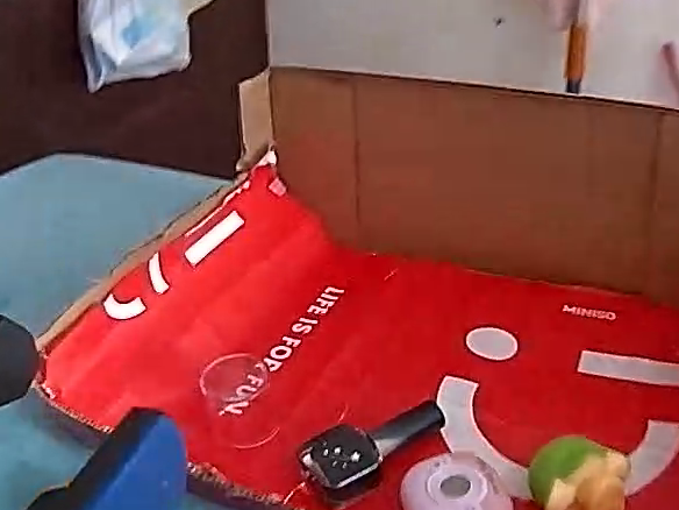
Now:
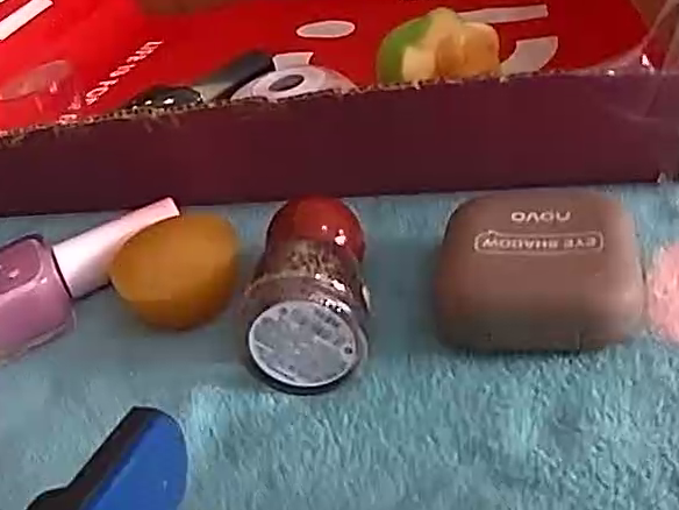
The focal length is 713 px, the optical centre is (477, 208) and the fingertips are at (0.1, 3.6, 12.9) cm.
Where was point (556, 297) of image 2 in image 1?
out of view
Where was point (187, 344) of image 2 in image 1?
out of view
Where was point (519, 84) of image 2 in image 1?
out of view
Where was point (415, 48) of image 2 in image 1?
[563, 481]
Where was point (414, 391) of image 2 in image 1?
out of view
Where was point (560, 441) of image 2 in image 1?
out of view
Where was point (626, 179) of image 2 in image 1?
out of view
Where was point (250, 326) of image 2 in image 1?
out of view
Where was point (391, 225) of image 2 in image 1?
out of view
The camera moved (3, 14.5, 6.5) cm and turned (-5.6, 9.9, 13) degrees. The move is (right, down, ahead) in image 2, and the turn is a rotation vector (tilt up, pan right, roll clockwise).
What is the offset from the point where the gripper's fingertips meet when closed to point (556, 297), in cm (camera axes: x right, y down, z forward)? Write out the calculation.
Match in image 1: out of view, so can't triangulate
Estimated depth ~ 15.6 cm
Right of the camera = (x - centre x) * depth / focal length = (556 - 477) * 15.6 / 713 = 1.7 cm
Down from the camera = (y - centre y) * depth / focal length = (297 - 208) * 15.6 / 713 = 1.9 cm
From the fingertips = (right, down, depth) - fingertips = (1.7, 1.9, 15.6) - (0.1, 3.6, 12.9) = (1.6, -1.7, 2.7) cm
If I closed now, would that point be between the fingertips? no
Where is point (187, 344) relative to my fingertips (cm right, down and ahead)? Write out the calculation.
Match in image 1: out of view, so can't triangulate
Estimated depth ~ 17.4 cm
Right of the camera ~ -7.6 cm
Down from the camera ~ 3.5 cm
From the fingertips = (right, down, depth) - fingertips = (-7.6, 3.5, 17.4) - (0.1, 3.6, 12.9) = (-7.7, -0.1, 4.5) cm
If I closed now, would that point be between the fingertips? no
